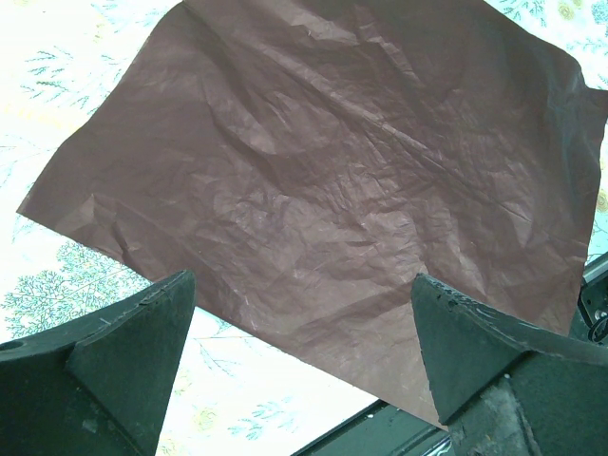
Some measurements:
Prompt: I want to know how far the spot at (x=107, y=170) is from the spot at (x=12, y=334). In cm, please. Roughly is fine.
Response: 15 cm

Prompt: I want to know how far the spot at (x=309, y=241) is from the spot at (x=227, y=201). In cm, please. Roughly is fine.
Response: 9 cm

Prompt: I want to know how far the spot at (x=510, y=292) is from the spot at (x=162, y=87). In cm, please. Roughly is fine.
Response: 43 cm

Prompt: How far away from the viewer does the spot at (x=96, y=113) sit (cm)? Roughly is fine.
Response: 33 cm

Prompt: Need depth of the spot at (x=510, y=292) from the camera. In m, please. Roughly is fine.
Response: 0.42 m

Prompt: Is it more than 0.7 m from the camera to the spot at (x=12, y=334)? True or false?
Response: False

